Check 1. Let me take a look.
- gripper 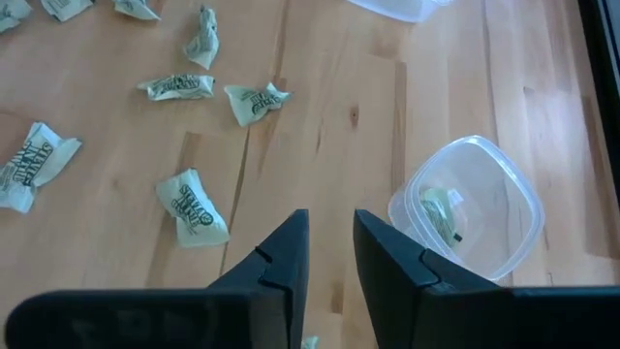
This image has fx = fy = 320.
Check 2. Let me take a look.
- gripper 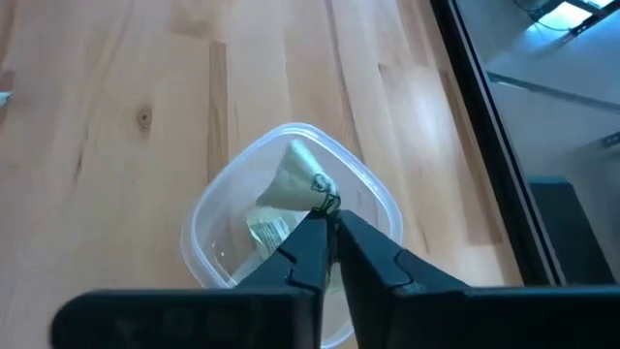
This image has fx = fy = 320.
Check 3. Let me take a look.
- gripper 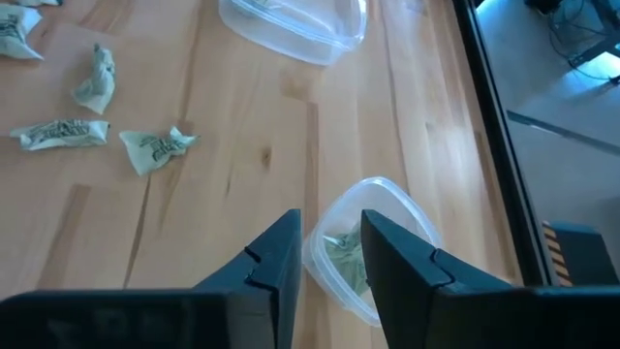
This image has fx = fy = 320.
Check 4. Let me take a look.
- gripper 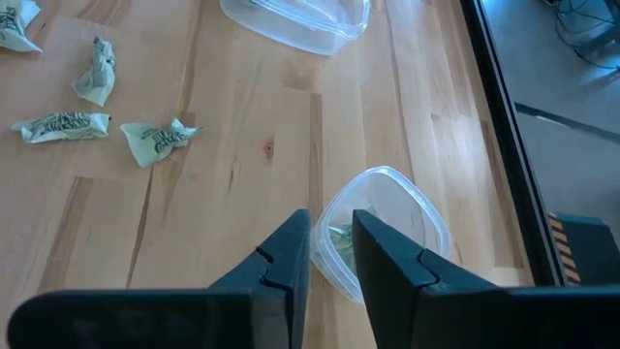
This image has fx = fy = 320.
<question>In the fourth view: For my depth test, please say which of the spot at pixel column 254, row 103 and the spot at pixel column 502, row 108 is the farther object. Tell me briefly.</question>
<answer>The spot at pixel column 502, row 108 lies farther out.</answer>
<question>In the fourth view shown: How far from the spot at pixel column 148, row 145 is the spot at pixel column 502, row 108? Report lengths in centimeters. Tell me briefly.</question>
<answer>It comes to 39.3 centimeters.</answer>
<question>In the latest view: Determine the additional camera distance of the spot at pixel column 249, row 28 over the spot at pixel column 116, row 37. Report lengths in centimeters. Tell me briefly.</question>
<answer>Around 5.3 centimeters, I think.</answer>
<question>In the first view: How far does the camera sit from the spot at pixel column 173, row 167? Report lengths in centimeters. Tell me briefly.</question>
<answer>The camera is 21.8 centimeters from the spot at pixel column 173, row 167.</answer>
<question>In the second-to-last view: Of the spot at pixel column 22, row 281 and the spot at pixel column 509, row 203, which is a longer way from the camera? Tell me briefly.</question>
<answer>The spot at pixel column 509, row 203.</answer>
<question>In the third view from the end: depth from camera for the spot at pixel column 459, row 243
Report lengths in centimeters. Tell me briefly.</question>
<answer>About 23.6 centimeters.</answer>
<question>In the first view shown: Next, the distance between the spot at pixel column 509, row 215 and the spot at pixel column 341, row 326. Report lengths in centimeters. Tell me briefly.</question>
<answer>It's about 17.6 centimeters.</answer>
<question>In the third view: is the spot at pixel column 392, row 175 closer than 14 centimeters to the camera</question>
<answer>no</answer>
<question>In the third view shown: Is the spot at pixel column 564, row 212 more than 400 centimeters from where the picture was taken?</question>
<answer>no</answer>
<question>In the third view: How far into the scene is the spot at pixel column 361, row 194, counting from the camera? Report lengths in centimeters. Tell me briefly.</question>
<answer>23.0 centimeters or so.</answer>
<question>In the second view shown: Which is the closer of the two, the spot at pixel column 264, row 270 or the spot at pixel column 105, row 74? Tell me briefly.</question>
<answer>I'd say the spot at pixel column 264, row 270.</answer>
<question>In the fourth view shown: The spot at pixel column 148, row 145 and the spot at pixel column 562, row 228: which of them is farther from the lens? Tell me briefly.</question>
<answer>the spot at pixel column 562, row 228</answer>
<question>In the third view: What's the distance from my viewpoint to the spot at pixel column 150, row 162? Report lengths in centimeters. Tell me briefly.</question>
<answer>It's about 22.1 centimeters away.</answer>
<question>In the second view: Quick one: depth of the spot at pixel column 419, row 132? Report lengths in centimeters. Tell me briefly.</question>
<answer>Depth: 26.8 centimeters.</answer>
